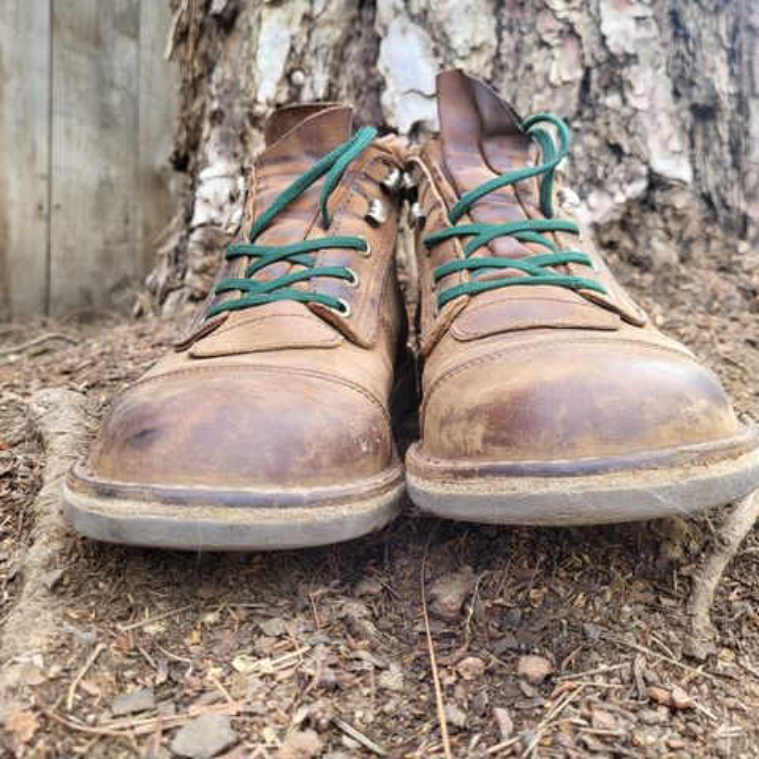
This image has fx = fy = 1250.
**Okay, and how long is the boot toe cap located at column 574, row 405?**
101 mm

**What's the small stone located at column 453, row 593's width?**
12 mm

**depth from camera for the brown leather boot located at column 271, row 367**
442 mm

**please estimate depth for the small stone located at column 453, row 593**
432 mm

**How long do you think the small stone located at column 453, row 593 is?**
20 mm

